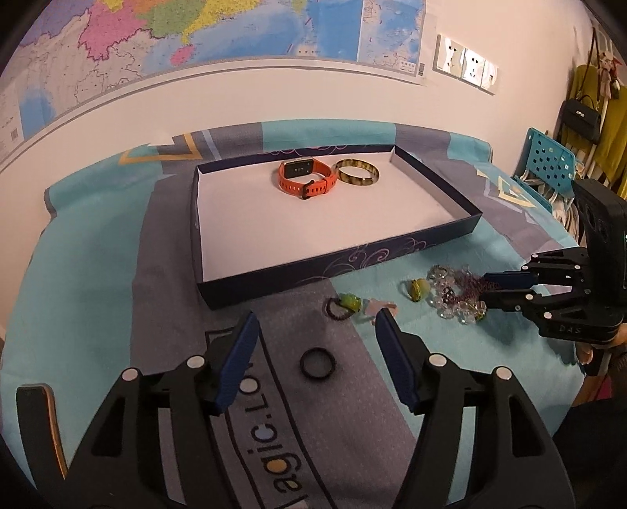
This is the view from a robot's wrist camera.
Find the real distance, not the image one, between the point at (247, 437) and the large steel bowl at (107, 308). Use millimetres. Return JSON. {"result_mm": null}
Locate any cloth with one point. Return JSON. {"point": [274, 435]}
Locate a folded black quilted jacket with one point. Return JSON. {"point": null}
